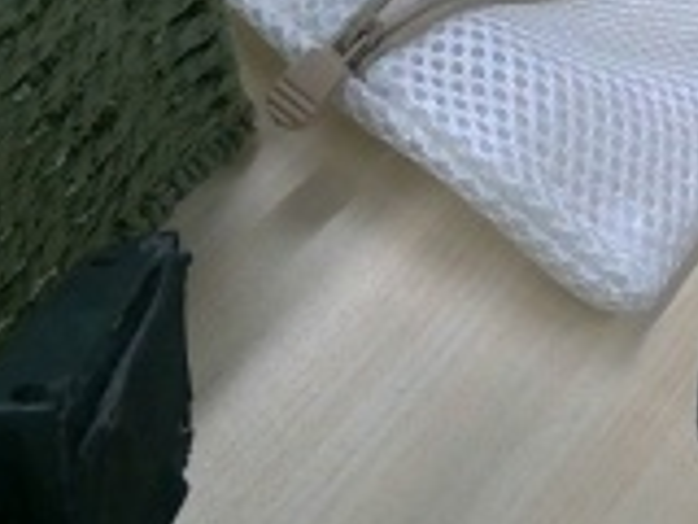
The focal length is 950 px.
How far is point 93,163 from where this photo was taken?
0.535 feet

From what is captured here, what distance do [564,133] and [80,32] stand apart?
0.091 meters

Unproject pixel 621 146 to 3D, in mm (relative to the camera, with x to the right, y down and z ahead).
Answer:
(54, -23, 184)

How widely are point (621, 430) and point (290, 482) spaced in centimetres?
6.2

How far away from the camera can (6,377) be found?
0.242 ft

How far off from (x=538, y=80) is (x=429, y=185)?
33mm

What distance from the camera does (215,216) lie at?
197mm

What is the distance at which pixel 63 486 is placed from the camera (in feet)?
0.227

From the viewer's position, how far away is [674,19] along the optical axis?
21.1 cm

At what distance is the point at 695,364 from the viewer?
0.183 metres

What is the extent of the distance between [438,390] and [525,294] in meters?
0.028

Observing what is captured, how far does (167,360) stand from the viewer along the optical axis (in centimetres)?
9.1

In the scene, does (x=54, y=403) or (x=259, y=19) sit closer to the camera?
(x=54, y=403)

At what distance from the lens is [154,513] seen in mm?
87

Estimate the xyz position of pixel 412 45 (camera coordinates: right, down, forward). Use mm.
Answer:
(13, -42, 185)

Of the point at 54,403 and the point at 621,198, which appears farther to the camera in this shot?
the point at 621,198

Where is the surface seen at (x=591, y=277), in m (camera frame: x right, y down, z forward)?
(0.045, 0.003, 0.176)

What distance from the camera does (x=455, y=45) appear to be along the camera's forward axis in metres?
0.185

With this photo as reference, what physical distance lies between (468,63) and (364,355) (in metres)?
0.060

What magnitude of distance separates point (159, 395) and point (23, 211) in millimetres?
79

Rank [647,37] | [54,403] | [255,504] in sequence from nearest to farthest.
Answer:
[54,403], [255,504], [647,37]

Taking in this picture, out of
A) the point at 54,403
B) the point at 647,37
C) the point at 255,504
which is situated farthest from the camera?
the point at 647,37
